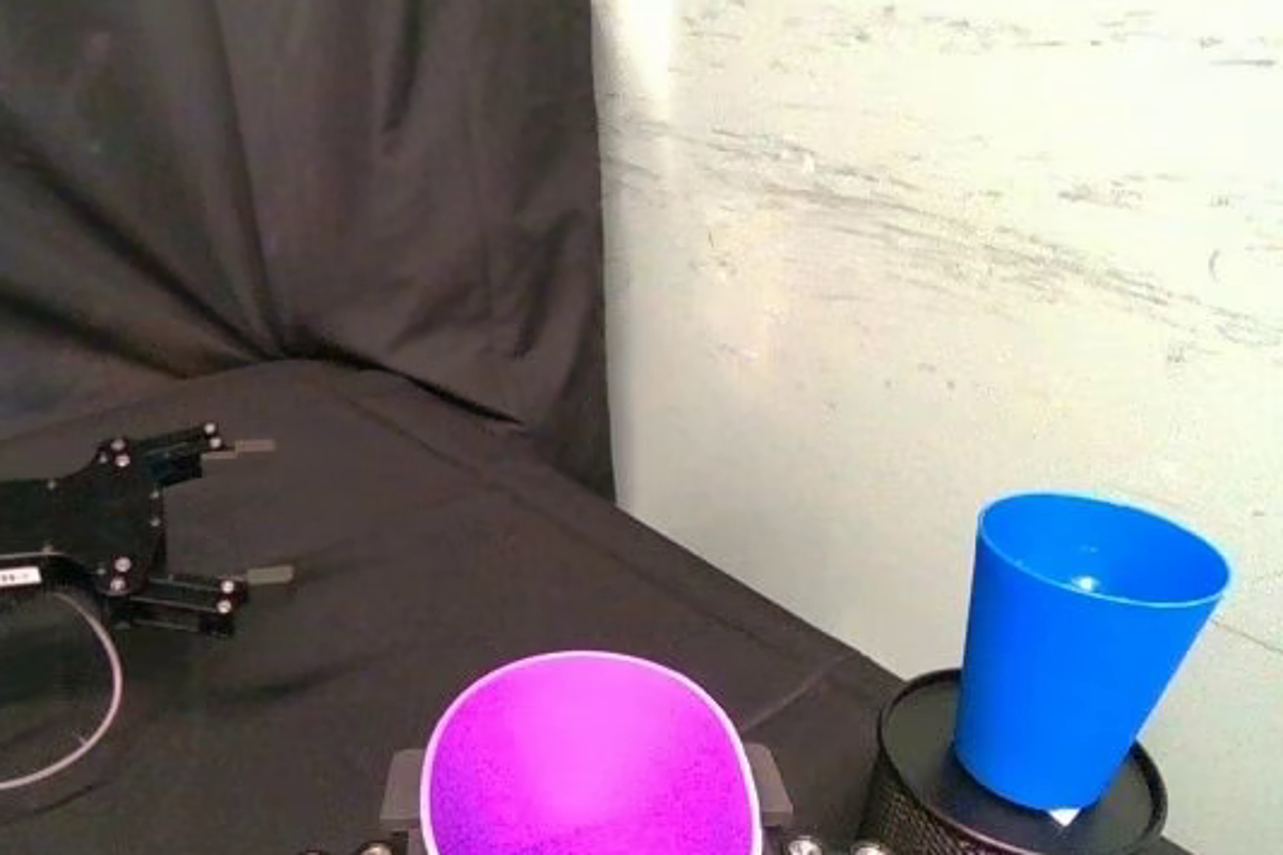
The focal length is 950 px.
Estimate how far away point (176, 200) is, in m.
0.752
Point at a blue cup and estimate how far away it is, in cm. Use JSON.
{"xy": [1072, 628], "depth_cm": 24.8}
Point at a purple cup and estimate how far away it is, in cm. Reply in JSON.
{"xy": [592, 808], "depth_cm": 16.9}
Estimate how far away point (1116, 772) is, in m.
0.291
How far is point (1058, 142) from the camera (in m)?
0.600
